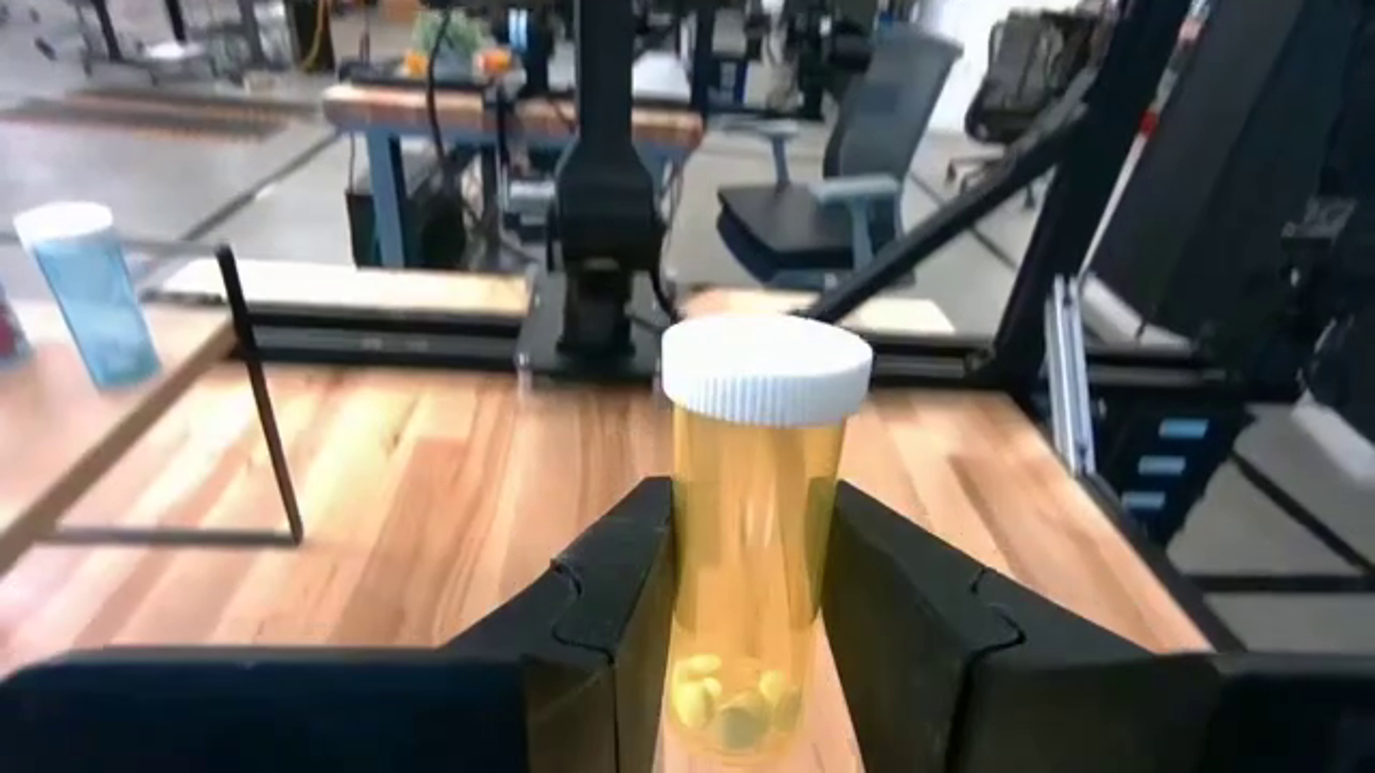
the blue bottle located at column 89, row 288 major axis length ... 0.07 m.
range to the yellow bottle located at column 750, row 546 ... 0.09 m.
